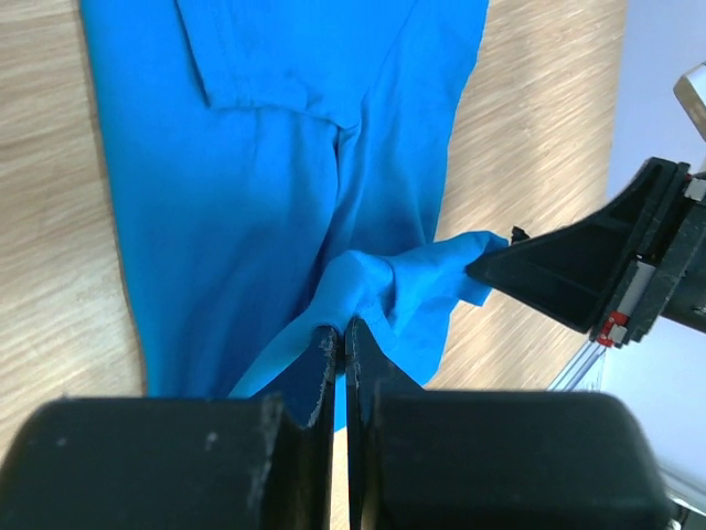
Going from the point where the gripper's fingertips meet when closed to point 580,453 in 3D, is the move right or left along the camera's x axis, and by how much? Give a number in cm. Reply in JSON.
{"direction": "right", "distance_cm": 2.0}

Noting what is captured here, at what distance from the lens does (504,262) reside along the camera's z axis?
0.272 meters

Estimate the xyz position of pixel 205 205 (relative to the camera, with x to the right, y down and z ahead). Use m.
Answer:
(-0.067, -0.028, 0.196)

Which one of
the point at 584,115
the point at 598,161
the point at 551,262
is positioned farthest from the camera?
the point at 598,161

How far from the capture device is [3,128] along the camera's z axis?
0.491ft

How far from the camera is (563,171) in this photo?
433 mm

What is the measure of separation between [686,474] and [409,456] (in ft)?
3.045

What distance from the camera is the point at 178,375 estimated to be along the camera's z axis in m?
0.212

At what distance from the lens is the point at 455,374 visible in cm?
41.3

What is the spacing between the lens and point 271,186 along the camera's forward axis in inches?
8.44

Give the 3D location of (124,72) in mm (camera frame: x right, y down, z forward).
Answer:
(-87, -74, 162)

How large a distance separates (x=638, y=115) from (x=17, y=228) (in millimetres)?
572

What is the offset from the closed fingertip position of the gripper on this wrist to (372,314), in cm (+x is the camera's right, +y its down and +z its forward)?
(1.1, 0.3, 4.4)

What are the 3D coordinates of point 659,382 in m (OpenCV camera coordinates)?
(0.486, 0.183, 0.682)

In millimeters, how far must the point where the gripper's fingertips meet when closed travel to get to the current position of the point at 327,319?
7

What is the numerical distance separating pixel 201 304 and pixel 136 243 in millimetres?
42

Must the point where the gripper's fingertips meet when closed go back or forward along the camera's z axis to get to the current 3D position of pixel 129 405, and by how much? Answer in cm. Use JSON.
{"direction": "back", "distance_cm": 11.6}

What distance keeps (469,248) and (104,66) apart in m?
0.209

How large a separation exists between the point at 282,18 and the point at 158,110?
0.068 m

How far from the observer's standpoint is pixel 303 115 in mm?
213

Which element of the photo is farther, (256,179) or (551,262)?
(551,262)

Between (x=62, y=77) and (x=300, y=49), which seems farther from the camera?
(x=300, y=49)

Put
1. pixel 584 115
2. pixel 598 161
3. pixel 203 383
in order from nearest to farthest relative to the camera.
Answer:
1. pixel 203 383
2. pixel 584 115
3. pixel 598 161

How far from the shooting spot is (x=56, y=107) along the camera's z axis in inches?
6.19

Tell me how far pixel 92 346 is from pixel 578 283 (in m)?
0.251

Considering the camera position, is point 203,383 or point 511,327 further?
point 511,327

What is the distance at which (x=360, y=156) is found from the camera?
0.788ft
